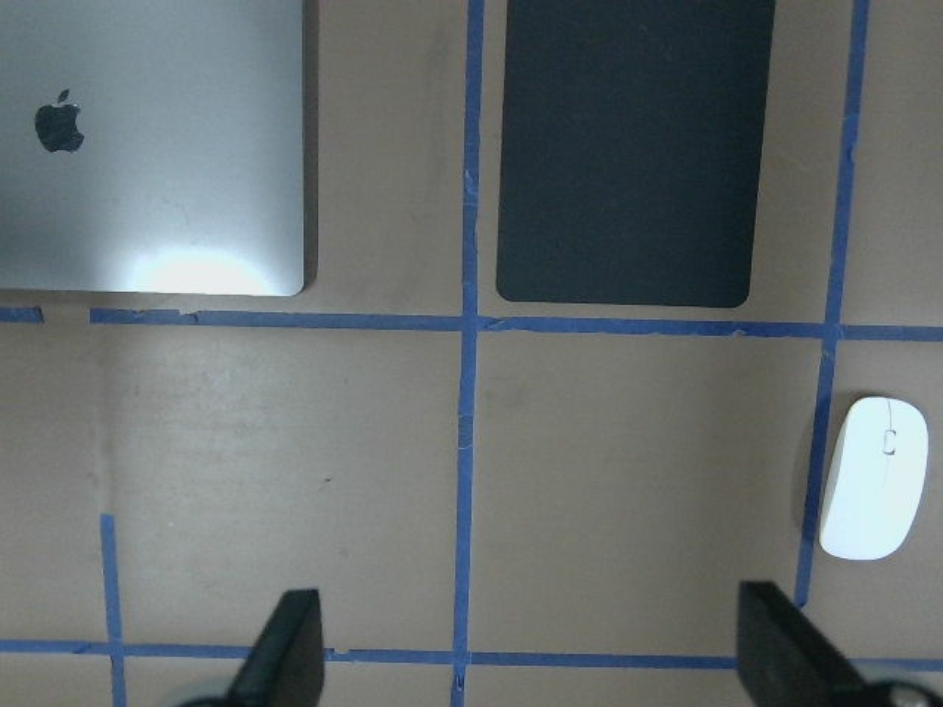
How much reach is still needed along the approach axis to get level with the mouse in meters?
Answer: 0.285 meters
With respect to the gripper, is the mouse located on the left or on the right?
Answer: right
